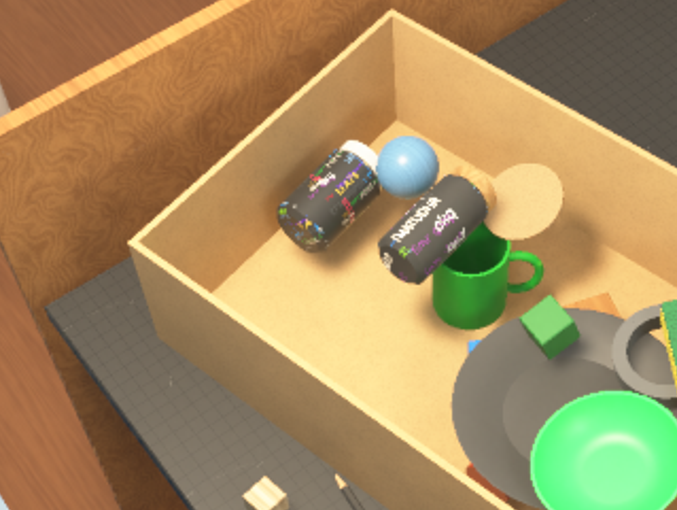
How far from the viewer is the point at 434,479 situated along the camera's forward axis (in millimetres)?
1183

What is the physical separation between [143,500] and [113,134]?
713 millimetres

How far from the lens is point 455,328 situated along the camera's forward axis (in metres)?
1.43

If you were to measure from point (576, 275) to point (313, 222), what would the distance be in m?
0.29

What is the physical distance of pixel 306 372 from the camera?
1.22 metres

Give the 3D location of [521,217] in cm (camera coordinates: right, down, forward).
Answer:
(18.4, -3.7, 137.1)

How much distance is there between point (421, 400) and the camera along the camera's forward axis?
1.38m

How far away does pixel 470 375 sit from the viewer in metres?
1.32

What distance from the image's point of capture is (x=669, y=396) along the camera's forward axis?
4.146ft

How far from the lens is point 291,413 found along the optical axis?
4.341 feet

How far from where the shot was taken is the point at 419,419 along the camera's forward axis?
1371 millimetres

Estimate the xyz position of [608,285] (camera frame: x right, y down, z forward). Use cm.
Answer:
(29.0, 3.3, 145.3)

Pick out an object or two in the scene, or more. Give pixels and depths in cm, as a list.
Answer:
- bowl (610,462): 124.0 cm
- jar (332,198): 142.6 cm
- block (266,502): 129.7 cm
